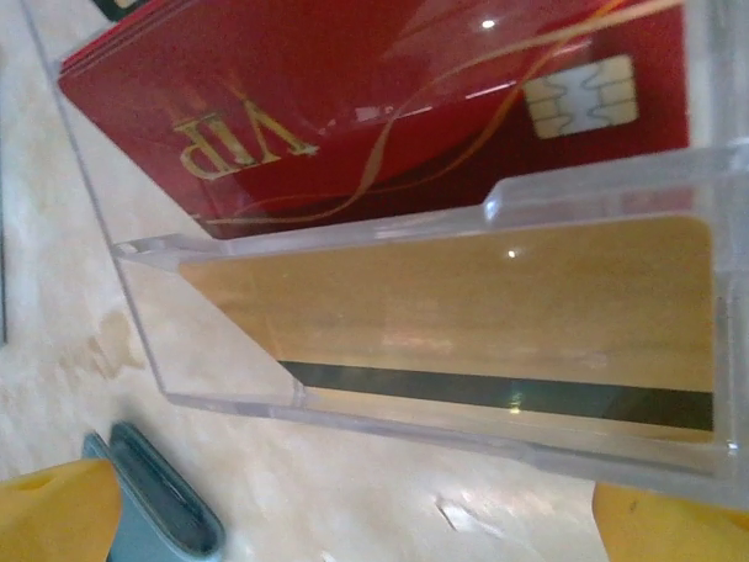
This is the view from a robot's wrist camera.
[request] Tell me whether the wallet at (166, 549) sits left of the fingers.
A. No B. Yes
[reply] B. Yes
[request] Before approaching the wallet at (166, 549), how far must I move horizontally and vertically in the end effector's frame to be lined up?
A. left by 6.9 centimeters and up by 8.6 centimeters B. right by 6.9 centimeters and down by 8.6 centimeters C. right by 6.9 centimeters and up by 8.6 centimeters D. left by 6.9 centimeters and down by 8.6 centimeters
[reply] D. left by 6.9 centimeters and down by 8.6 centimeters
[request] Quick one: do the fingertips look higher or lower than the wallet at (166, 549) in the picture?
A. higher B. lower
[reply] A. higher
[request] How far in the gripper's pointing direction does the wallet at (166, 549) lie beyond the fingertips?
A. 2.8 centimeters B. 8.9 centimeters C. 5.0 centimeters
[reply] C. 5.0 centimeters
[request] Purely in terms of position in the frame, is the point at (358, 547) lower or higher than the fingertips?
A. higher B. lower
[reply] B. lower
